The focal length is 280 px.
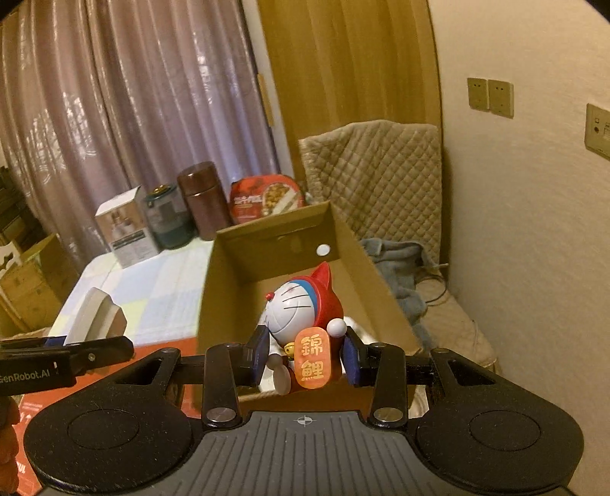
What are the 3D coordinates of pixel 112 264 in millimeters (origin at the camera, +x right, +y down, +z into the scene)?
(-608, -1, 762)

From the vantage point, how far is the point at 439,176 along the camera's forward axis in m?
0.775

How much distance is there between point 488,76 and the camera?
483 mm

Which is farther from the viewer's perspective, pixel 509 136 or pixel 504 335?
pixel 504 335

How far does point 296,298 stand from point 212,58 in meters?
1.567

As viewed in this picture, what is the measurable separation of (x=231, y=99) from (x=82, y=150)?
0.980 metres

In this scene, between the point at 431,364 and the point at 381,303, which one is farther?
the point at 381,303

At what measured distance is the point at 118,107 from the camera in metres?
1.150

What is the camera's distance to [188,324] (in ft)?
1.655

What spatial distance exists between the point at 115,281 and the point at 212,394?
0.794m

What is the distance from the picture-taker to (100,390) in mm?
56

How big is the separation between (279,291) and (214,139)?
1519 mm

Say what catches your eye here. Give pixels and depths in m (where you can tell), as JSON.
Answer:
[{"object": "red cat figurine", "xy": [305, 317], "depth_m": 0.130}, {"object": "open cardboard box", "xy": [343, 237]}]

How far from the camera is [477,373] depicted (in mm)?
70

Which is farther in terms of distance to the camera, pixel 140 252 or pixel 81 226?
pixel 81 226

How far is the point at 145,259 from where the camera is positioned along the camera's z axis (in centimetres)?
73.6

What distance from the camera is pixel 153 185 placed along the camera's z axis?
4.812ft

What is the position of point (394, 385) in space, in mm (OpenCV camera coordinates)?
(24, 33, 70)
